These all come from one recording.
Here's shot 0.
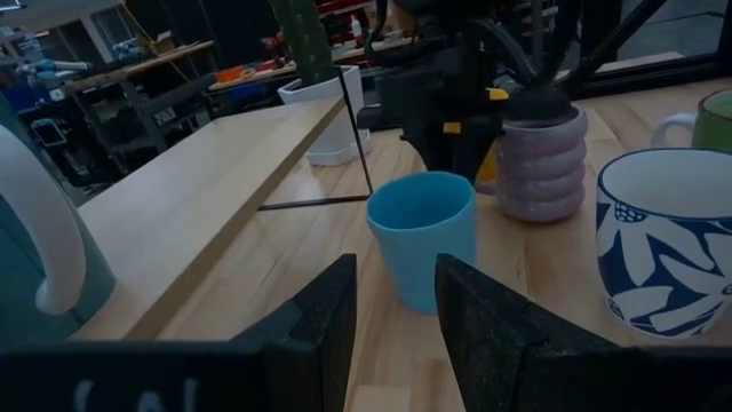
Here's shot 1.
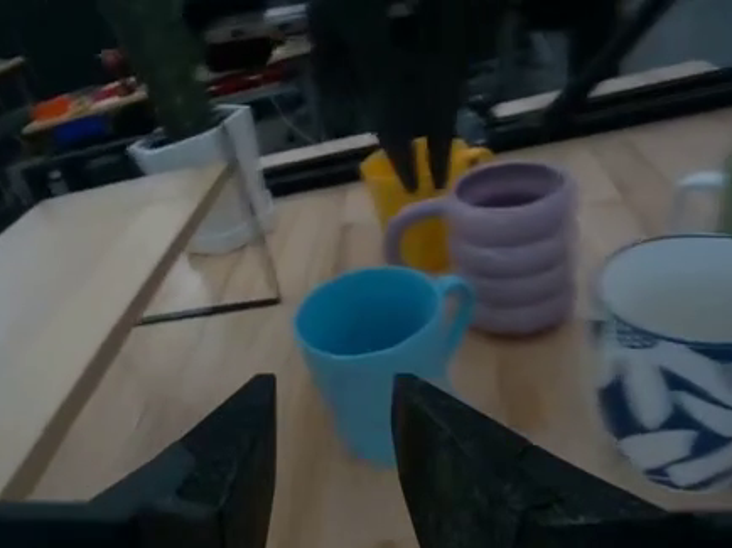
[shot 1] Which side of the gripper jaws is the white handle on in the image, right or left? right
